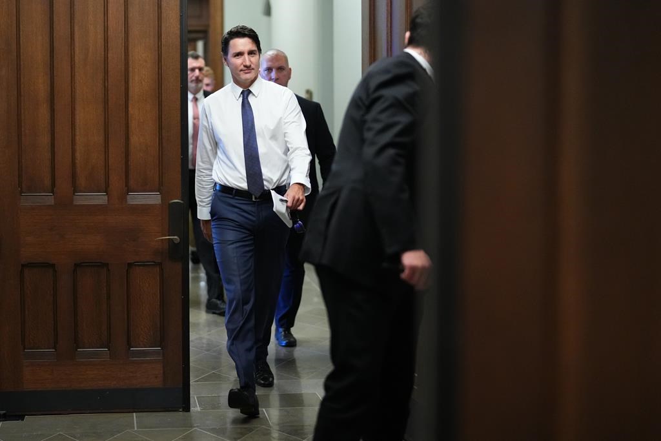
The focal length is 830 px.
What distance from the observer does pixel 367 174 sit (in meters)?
2.14

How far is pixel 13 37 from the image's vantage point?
3607mm

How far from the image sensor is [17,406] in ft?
12.3

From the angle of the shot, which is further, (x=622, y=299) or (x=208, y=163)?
(x=208, y=163)

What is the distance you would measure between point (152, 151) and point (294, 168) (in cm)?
64

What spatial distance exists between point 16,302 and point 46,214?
16.1 inches

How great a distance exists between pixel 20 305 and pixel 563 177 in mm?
3292

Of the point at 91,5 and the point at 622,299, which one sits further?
the point at 91,5

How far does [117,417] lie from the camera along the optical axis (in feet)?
12.3

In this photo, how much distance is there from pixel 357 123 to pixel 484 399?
146 cm

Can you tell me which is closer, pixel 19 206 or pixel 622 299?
pixel 622 299

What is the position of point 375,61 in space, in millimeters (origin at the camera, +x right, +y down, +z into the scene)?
(197, -699, 3658)

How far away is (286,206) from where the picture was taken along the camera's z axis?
3760mm

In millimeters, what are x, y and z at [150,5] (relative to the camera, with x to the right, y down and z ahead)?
(-792, -947, 3674)

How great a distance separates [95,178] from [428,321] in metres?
3.01

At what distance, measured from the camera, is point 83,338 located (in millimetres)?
3768

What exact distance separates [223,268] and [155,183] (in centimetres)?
49

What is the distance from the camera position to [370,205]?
7.16ft

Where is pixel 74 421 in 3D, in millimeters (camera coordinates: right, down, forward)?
(-1123, 884, 3662)

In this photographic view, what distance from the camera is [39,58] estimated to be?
3.63m

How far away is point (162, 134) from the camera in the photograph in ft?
12.2
